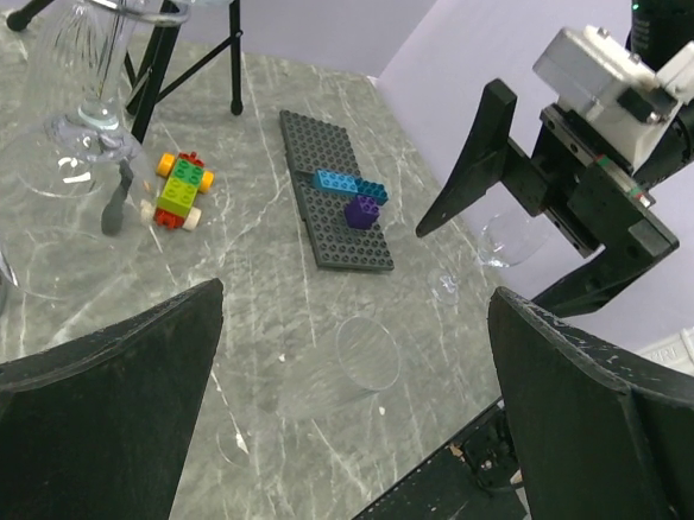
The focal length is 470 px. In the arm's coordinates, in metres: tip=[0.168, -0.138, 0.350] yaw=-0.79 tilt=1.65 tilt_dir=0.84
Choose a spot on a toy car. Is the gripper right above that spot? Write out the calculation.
Toy car: pixel (175, 211)
Spot straight below the gripper: (106, 517)
Error right in the picture ≈ -0.049 m, ignoring height (the point only appears right of the landing spot because of the viewpoint)
Error up in the picture ≈ 0.278 m
Picture right, in the arm's axes = (cos(yaw), sin(yaw)) = (cos(-0.79), sin(-0.79)) = (0.704, -0.710)
Picture up, in the arm's axes = (-sin(yaw), cos(yaw)) = (0.710, 0.704)
Move = error right × picture right + error up × picture up = -0.049 × (0.704, -0.710) + 0.278 × (0.710, 0.704) = (0.163, 0.231) m
Target = tip + move = (0.168, -0.138) + (0.163, 0.231) = (0.331, 0.093) m
Length of the move = √(0.163² + 0.231²) = 0.283 m
Lined up (within 0.02 m)? 0.283 ≥ 0.02, so no
